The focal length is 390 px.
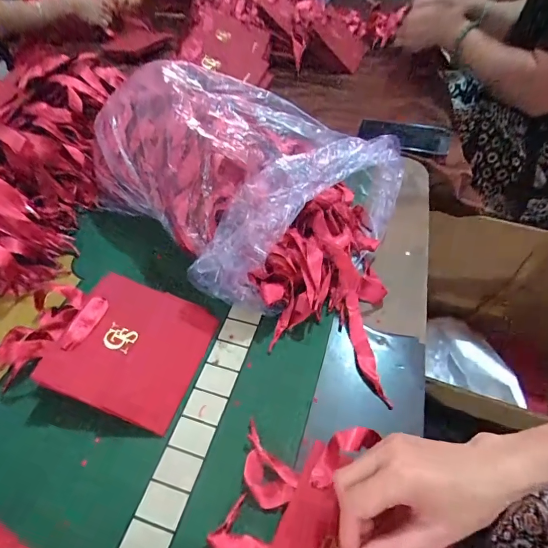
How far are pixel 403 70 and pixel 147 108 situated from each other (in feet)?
1.791

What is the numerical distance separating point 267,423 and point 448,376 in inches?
19.92

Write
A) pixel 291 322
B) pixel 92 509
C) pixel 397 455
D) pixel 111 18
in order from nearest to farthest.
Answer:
pixel 397 455 → pixel 92 509 → pixel 291 322 → pixel 111 18

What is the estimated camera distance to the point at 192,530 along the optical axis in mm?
336

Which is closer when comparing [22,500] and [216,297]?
[22,500]

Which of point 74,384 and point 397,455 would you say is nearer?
point 397,455

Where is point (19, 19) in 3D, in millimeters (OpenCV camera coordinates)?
(-645, -645, 980)

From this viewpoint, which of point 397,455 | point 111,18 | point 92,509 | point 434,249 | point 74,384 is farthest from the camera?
point 111,18

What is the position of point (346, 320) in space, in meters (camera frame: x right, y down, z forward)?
(0.086, 0.055, 0.460)

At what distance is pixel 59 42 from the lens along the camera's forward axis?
999mm

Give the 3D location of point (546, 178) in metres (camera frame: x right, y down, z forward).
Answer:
(0.549, -0.192, 0.781)

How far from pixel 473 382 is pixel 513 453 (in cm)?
53.0

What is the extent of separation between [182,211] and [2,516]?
13.03 inches

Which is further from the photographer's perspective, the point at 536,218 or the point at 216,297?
the point at 536,218

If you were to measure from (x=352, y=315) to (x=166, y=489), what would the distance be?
26.5 centimetres

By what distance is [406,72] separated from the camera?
2.572 ft

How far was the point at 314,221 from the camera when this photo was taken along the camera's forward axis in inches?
18.65

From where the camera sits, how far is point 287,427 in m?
0.397

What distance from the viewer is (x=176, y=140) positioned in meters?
0.465

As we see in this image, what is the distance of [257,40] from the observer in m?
0.836

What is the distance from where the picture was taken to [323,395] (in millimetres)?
475

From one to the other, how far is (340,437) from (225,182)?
298 mm

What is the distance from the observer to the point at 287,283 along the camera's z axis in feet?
1.490
